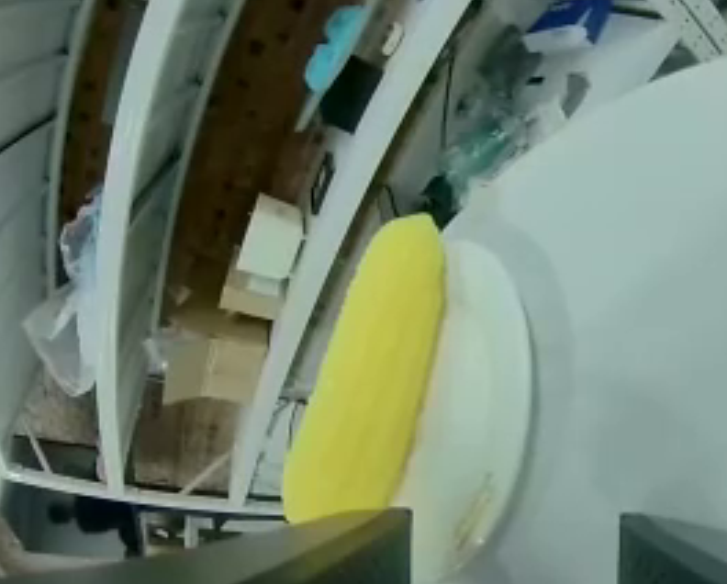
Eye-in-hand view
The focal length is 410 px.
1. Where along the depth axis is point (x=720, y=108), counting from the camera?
82 mm
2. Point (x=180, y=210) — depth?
1504 mm
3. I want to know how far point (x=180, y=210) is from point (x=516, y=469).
1588 mm
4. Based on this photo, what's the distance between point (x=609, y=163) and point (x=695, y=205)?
39 mm
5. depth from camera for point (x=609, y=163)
117 mm
